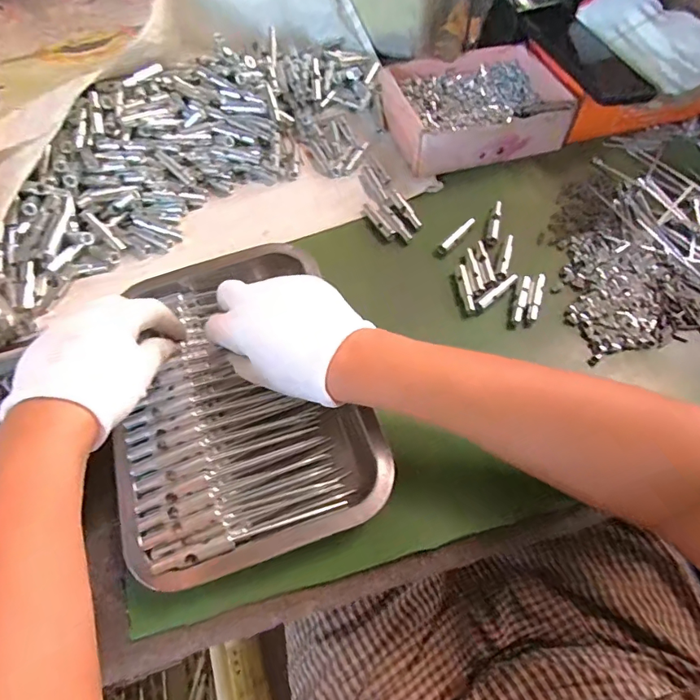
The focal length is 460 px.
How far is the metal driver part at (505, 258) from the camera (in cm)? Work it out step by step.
Endpoints: (508, 234), (500, 281)
Real span ≈ 4.6 cm
Span in the image = sqrt((508 - 500)^2 + (281 - 234)^2) = 48 px
Depth = focal length * real span / span in the image = 460 * 4.6 / 48 = 44.1 cm
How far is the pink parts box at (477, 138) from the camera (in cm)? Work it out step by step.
Endpoints: (386, 124), (570, 92)
Real span ≈ 21.2 cm
Span in the image = sqrt((570 - 386)^2 + (124 - 92)^2) = 187 px
Depth = focal length * real span / span in the image = 460 * 21.2 / 187 = 52.1 cm
